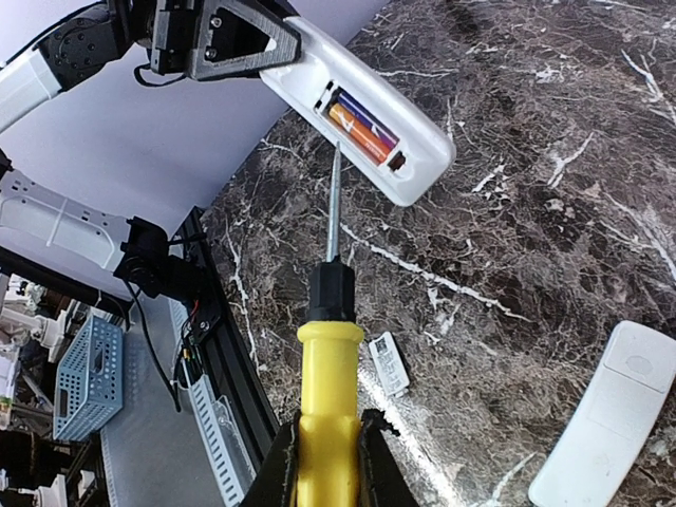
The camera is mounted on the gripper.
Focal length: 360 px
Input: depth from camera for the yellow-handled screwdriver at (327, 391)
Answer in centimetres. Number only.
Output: 8.6
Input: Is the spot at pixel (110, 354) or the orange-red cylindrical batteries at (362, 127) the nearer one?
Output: orange-red cylindrical batteries at (362, 127)
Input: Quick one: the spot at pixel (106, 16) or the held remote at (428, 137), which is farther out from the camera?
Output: spot at pixel (106, 16)
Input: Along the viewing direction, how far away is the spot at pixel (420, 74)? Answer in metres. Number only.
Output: 0.423
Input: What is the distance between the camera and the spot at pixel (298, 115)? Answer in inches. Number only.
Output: 22.7
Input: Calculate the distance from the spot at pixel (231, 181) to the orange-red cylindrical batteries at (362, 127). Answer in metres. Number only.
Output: 0.490
